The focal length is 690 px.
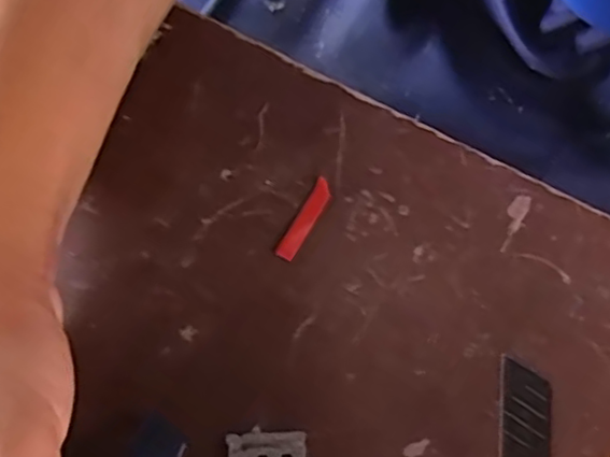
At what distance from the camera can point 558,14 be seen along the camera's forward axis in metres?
0.41

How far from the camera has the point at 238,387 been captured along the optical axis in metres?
0.27

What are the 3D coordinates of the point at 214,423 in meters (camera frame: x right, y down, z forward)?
(-0.032, 0.074, 0.262)

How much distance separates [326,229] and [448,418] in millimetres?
90

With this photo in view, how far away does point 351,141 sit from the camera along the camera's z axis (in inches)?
11.56

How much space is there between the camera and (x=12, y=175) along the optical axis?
24.6 centimetres

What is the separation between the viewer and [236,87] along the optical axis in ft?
1.01

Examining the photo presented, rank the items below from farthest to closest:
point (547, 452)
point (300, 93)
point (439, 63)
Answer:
point (439, 63) → point (300, 93) → point (547, 452)

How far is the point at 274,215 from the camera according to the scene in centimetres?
28.8

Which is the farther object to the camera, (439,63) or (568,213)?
(439,63)

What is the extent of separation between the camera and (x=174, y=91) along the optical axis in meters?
0.31

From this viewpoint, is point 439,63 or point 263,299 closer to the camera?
point 263,299

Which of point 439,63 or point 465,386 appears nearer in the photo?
point 465,386

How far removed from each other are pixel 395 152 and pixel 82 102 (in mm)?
123

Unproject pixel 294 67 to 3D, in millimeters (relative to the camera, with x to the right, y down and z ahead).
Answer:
(-3, -70, 307)

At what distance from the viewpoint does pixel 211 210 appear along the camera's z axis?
0.29 metres

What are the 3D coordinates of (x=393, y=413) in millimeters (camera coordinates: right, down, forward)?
(35, 71, 258)

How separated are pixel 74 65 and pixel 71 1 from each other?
0.02m

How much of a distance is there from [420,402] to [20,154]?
16.8 cm

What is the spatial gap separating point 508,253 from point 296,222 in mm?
87

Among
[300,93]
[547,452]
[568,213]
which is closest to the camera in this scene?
[547,452]

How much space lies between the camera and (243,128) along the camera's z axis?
0.993ft

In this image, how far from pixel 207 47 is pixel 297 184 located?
7.7 centimetres
